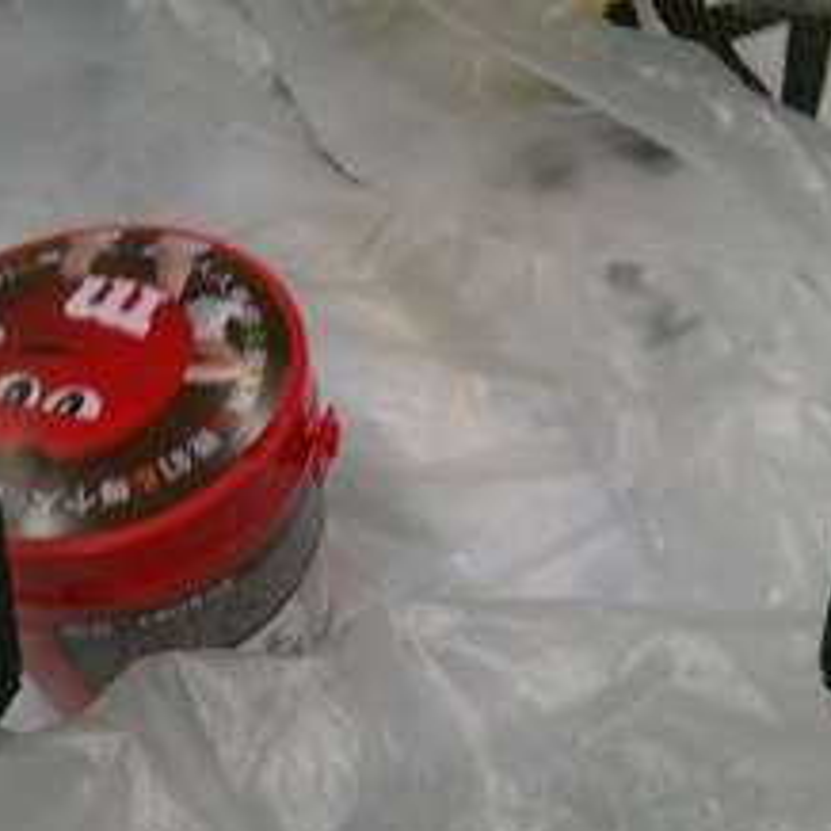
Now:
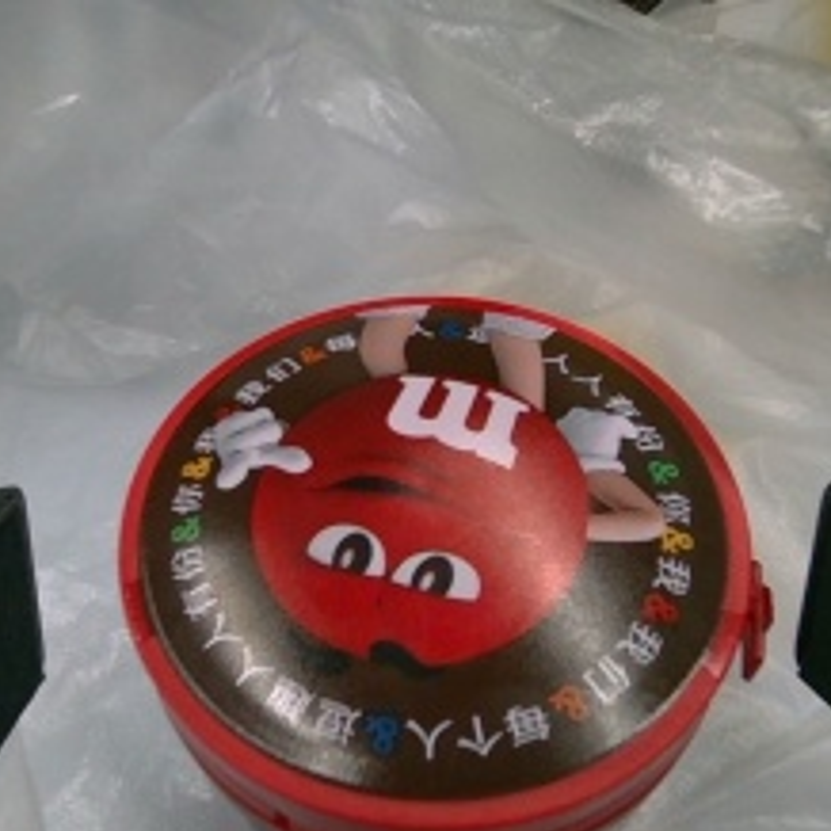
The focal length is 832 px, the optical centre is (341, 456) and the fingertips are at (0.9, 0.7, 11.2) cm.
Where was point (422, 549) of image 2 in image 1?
[66, 388]
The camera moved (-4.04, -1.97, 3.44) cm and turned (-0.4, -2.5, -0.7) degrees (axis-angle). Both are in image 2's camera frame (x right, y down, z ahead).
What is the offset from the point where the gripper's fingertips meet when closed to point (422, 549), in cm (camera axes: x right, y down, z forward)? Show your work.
Same point in image 1: (66, 388)
Lens distortion: small
With the camera's turn undone = (66, 388) rotated by (0.4, 2.5, 0.7) degrees = (106, 380)
Parallax in x = 106 - 422 = -316 px
Pixels from centre = 106 - 341 = -235 px
Depth = (focal length * move right - pixels from centre * move ahead) / parallax = (832 * (-4.04) - (-235) * 3.44) / (-316) = (-3361.28 - (-808.4)) / (-316) = -2552.88 / (-316) = 8.1 cm
Right of the camera = (x - centre x) * depth / focal length = (422 - 341) * 8.1 / 832 = 0.8 cm
Down from the camera = (y - centre y) * depth / focal length = (549 - 456) * 8.1 / 832 = 0.9 cm
Offset = (right, down, depth) - fingertips = (0.8, 0.9, 8.1) - (0.9, 0.7, 11.2) = (-0.1, 0.2, -3.1) cm
Would closing now pinch that exact spot? maybe
